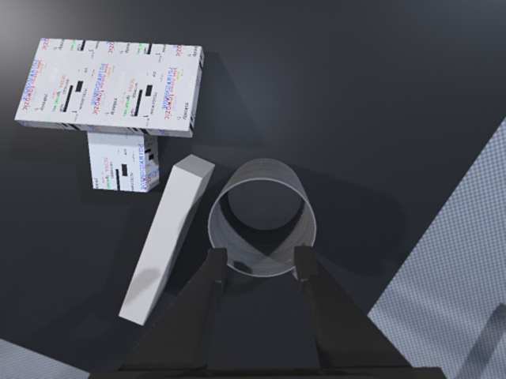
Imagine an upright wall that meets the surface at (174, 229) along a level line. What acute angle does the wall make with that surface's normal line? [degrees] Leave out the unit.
0
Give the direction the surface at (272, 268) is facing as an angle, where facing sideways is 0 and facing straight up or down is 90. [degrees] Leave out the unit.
0
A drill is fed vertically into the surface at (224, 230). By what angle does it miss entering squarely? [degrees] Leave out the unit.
89
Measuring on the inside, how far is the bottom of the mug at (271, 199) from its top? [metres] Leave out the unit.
0.072
